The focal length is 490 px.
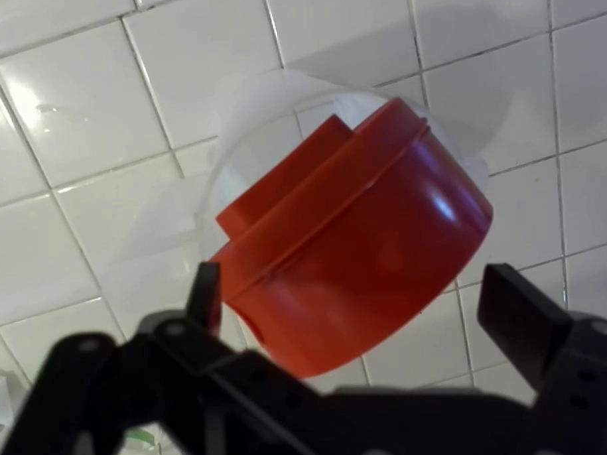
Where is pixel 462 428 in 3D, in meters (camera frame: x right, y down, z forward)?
(0.028, 0.036, 0.089)

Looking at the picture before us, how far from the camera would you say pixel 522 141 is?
0.46m

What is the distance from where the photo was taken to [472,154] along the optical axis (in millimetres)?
457

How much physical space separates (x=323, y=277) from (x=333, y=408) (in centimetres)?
10.1

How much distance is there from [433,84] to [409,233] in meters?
0.28

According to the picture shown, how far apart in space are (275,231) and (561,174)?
0.39 m

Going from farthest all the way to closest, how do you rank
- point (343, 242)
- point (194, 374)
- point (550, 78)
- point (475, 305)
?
1. point (475, 305)
2. point (550, 78)
3. point (343, 242)
4. point (194, 374)

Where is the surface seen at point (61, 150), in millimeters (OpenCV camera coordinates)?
(-206, -66, 397)

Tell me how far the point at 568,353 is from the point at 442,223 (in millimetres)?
89

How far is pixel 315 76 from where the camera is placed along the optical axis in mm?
408

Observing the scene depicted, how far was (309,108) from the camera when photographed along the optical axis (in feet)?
1.34

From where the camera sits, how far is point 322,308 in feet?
0.61

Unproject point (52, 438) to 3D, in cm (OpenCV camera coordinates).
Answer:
(-4.2, 3.6, 7.9)

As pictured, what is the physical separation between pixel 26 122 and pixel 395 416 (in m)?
0.40

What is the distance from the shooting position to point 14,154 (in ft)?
1.29

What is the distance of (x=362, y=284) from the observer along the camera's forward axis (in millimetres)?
184

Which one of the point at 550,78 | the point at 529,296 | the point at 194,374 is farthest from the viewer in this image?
the point at 550,78

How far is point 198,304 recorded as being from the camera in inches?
5.01

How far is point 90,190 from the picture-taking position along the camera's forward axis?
0.41m

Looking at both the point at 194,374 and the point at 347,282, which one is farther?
the point at 347,282

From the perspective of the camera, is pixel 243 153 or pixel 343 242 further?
pixel 243 153

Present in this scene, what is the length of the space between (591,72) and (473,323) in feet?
0.86

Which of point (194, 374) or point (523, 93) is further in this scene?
point (523, 93)
